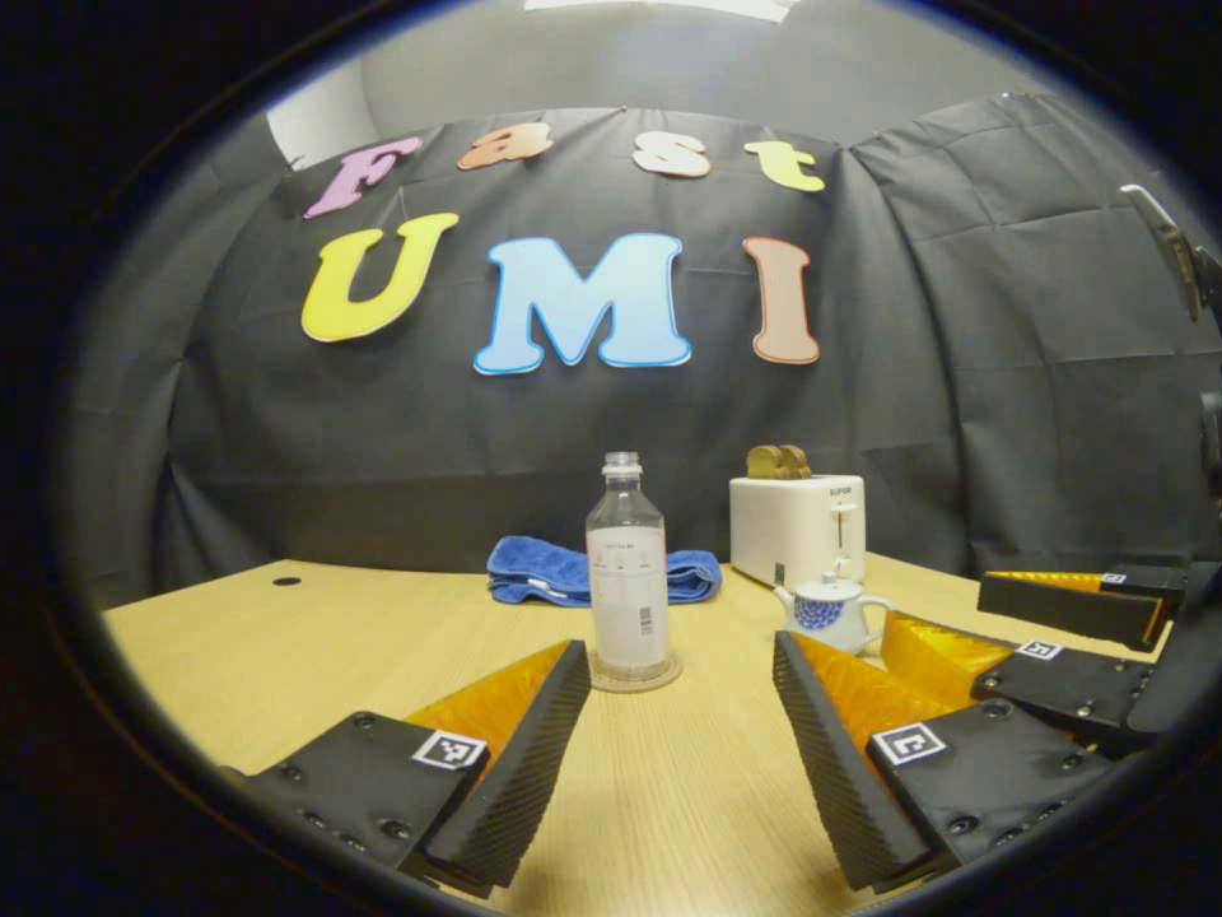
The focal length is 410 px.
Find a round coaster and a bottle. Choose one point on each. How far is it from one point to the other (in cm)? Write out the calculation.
Round coaster: pixel (602, 683), depth ≈ 27.8 cm
Bottle: pixel (625, 539), depth ≈ 27.7 cm
Gap across the image ≈ 13.8 cm
Depth gap = 27.8 - 27.7 = 0.1 cm
Total distance = sqrt(gap across the image^2 + depth gap^2) = sqrt(13.8^2 + 0.1^2) = 13.8 cm
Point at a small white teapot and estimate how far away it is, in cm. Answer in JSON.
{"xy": [824, 609], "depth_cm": 29.7}
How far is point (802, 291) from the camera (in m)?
0.704
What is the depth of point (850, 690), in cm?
9.3
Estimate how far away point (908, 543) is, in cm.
66.0
